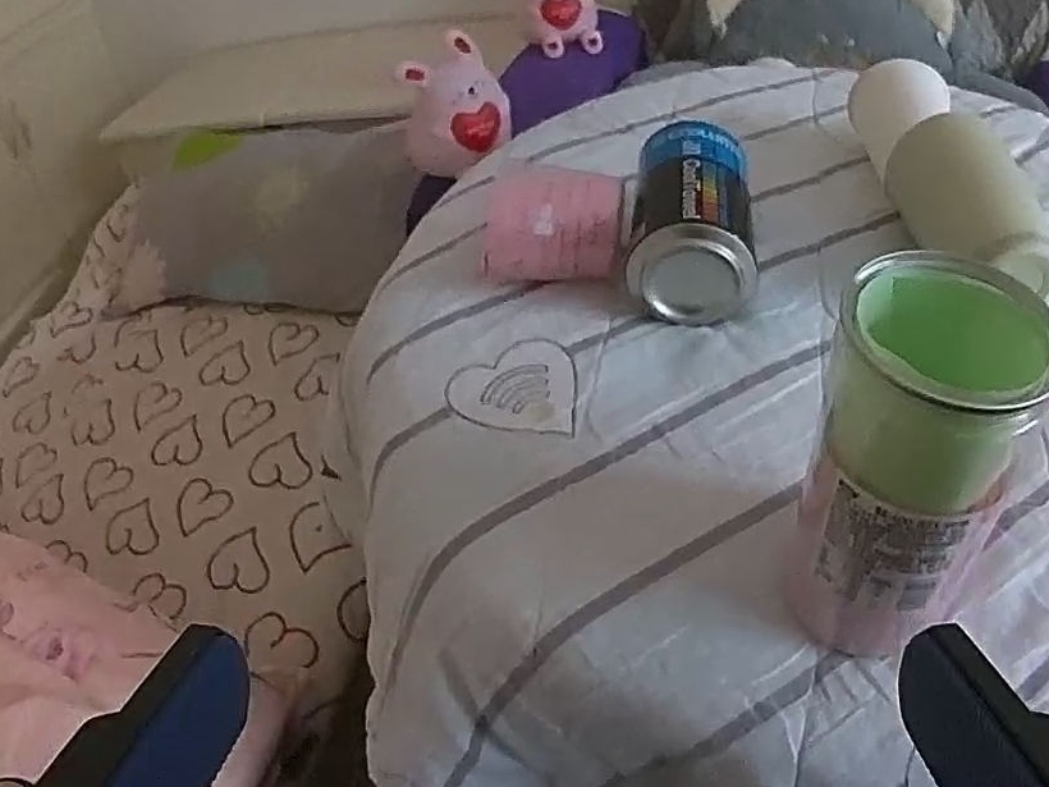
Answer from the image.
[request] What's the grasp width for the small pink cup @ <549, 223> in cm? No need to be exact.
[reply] 7 cm
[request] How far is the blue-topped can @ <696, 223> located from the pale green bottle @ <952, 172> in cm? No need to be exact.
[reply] 15 cm
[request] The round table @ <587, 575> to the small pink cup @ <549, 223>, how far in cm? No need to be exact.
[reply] 18 cm
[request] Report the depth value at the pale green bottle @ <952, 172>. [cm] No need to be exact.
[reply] 37 cm
